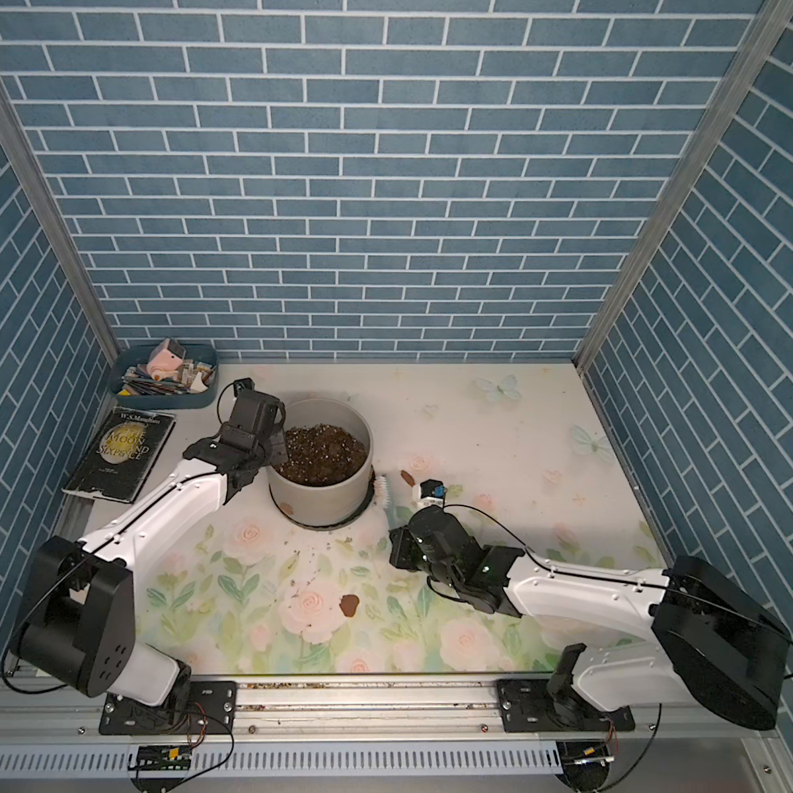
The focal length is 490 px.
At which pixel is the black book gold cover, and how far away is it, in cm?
(115, 466), 101.2 cm
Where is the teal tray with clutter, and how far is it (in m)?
(165, 375), 1.133 m
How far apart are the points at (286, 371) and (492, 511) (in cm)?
58.7
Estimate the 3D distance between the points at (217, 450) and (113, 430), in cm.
55.2
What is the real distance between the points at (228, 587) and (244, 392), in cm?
40.1
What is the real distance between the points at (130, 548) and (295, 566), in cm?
47.9
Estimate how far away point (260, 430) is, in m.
0.69
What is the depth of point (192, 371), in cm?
117.2
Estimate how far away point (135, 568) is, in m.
0.47
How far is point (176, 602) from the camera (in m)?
0.86
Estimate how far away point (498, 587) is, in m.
0.60
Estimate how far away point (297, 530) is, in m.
0.94
